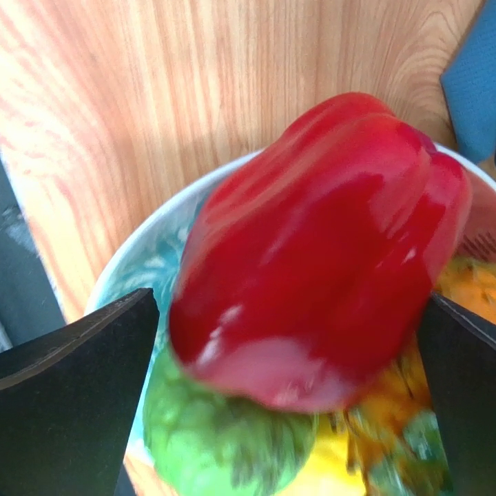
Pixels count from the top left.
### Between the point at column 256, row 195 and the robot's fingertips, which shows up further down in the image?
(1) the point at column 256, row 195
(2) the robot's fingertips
(2)

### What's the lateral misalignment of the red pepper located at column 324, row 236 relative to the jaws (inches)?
Right by 0.4 in.

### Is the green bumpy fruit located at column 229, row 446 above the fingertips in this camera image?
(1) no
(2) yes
(1)

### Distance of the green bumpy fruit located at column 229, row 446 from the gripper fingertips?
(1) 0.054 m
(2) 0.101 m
(1)

